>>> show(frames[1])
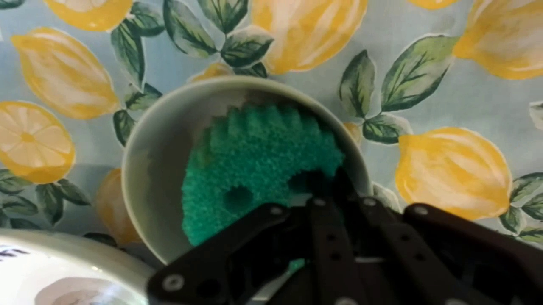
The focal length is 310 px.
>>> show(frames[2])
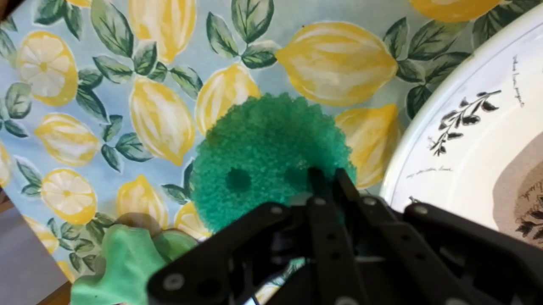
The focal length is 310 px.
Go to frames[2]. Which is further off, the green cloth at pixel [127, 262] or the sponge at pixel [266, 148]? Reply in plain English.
It's the green cloth.
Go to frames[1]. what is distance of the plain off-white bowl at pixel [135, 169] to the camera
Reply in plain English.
About 19.3 centimeters.
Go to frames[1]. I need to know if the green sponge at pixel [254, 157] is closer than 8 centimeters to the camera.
nope
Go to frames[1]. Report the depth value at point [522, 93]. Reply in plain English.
Approximately 20.2 centimeters.
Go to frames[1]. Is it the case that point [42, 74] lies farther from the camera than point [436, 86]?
yep
